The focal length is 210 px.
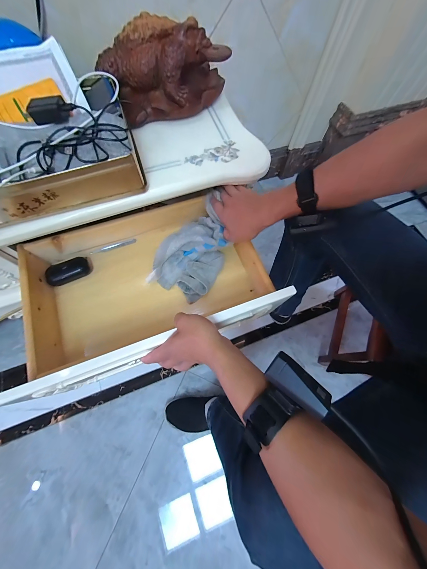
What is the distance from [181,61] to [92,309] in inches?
20.47

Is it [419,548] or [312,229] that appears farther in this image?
[312,229]

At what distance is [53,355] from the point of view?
0.40 meters

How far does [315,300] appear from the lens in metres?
0.82

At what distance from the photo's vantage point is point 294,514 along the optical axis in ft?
0.62

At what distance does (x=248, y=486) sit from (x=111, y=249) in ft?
1.69

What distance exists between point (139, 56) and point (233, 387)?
1.869 ft

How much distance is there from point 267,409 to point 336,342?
23.04 inches

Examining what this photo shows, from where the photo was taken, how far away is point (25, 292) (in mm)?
401

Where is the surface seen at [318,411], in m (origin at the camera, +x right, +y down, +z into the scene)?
(0.106, 0.128, 0.209)

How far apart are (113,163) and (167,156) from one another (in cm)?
14.5

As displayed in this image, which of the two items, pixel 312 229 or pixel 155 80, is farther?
pixel 155 80

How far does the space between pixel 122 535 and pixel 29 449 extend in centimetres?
36.0

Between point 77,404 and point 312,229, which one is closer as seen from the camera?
point 312,229

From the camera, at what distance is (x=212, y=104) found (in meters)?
0.47

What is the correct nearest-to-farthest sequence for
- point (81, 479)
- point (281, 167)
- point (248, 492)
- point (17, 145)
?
1. point (248, 492)
2. point (17, 145)
3. point (81, 479)
4. point (281, 167)

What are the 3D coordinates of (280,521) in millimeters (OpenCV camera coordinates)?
(67, 239, 209)

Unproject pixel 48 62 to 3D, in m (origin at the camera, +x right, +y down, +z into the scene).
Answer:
(-0.279, -0.377, 0.351)

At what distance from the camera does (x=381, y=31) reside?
0.65 m

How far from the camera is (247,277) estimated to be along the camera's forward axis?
508 mm

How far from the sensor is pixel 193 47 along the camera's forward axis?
1.252ft

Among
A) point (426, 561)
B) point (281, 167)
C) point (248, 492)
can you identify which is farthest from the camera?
point (281, 167)

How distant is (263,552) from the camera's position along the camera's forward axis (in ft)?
0.67
